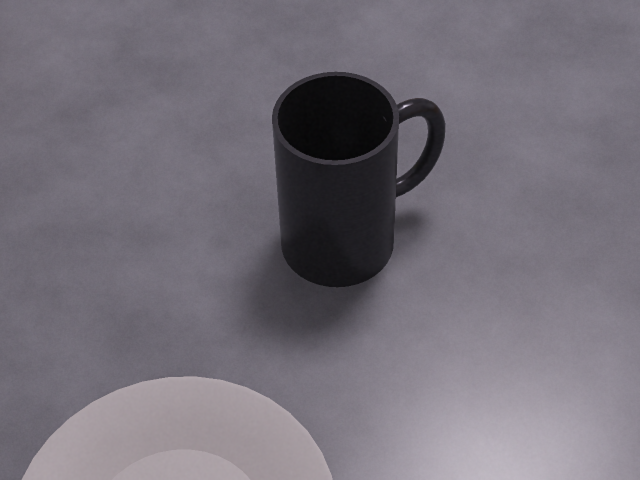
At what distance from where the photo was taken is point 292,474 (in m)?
0.625

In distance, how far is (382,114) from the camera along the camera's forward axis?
0.669 metres

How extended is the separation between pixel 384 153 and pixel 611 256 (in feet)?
0.546

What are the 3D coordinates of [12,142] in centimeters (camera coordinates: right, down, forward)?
(-19.2, -6.1, 78.3)

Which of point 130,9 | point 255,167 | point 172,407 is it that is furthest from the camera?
point 130,9

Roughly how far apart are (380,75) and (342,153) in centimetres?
11.7

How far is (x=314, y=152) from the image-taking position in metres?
0.710

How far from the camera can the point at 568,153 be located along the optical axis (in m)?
0.768

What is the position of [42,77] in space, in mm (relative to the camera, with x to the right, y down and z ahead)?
(-181, -106, 818)

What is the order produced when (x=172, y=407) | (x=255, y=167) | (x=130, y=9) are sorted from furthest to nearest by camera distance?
(x=130, y=9) → (x=255, y=167) → (x=172, y=407)

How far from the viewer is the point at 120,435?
25.30 inches

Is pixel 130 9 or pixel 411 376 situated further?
pixel 130 9

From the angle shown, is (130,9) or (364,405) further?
(130,9)

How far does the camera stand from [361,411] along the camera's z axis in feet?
2.168

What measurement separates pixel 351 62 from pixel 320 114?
14.3cm

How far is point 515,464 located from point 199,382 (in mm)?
168

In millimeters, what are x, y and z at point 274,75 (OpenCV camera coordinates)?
(-30, -107, 814)

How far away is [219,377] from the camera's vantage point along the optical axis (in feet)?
2.216

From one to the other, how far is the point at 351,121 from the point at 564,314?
0.159 meters

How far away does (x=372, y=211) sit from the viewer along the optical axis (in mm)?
666

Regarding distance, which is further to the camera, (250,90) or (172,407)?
(250,90)

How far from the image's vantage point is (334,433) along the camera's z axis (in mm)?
653

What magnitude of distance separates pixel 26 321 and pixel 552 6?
408 mm
